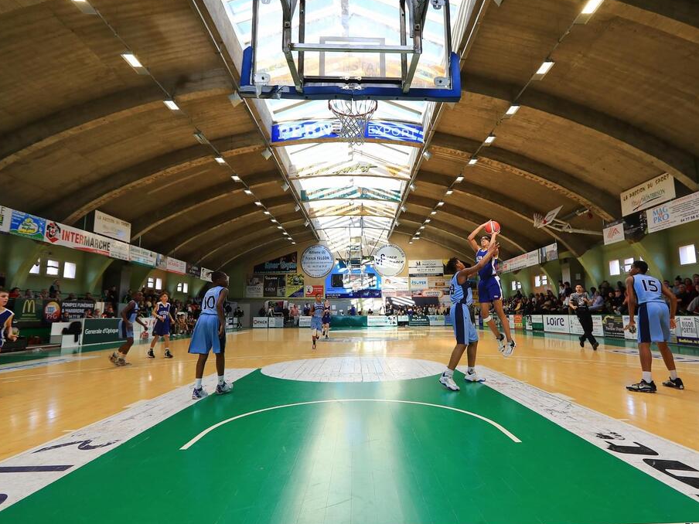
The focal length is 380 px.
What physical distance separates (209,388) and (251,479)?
11.5ft

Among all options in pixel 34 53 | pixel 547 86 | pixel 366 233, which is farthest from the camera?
pixel 366 233

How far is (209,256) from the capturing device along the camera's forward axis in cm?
2855

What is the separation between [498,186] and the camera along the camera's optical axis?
18.4m

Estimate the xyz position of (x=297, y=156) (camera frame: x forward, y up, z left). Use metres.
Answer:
(18.50, 5.13, 2.48)

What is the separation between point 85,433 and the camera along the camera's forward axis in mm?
3633

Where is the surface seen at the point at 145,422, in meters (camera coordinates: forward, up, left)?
(3.97, -1.61, 2.04)

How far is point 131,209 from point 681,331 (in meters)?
22.2

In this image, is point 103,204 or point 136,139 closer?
point 136,139

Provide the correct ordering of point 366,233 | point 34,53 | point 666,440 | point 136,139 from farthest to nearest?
point 366,233, point 136,139, point 34,53, point 666,440

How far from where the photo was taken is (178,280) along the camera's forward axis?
27.8 metres

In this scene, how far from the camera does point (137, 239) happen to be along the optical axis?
20850 mm

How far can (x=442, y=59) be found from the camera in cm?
653

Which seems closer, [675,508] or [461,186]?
[675,508]

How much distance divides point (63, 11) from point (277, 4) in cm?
478

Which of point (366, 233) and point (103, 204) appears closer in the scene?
point (103, 204)

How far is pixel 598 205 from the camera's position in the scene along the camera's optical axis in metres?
15.0

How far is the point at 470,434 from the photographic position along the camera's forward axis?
333cm

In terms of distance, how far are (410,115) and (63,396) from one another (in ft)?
43.2

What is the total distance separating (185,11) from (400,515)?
10342 mm

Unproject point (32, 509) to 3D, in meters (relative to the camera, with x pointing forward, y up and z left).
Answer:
(2.22, -1.37, 1.74)

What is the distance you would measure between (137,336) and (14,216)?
20.6 feet

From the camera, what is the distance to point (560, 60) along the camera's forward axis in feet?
31.4
